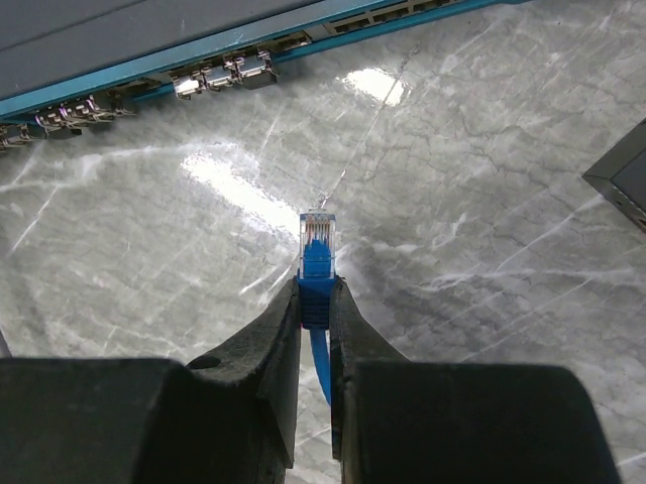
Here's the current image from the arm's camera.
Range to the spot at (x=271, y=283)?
around 18.9cm

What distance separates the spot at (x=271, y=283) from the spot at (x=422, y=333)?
around 7.4cm

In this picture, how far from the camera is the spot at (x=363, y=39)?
around 15.5cm

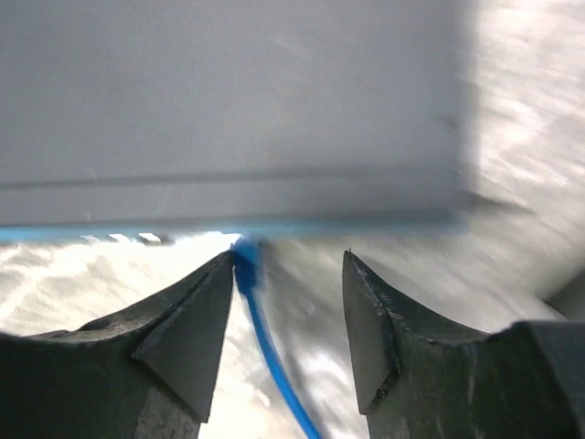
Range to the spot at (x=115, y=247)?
around 18.0cm

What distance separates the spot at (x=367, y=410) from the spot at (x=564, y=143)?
around 13.7cm

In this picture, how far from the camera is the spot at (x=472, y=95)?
around 15.1cm

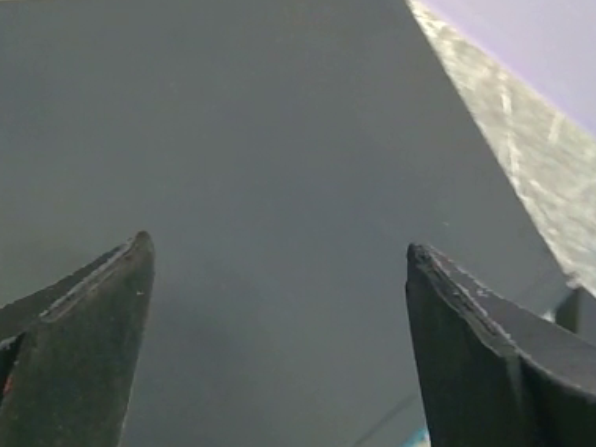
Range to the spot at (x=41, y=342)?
around 9.0cm

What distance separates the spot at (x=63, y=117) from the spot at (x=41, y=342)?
around 21.7cm

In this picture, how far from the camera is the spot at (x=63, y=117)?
around 28.3cm

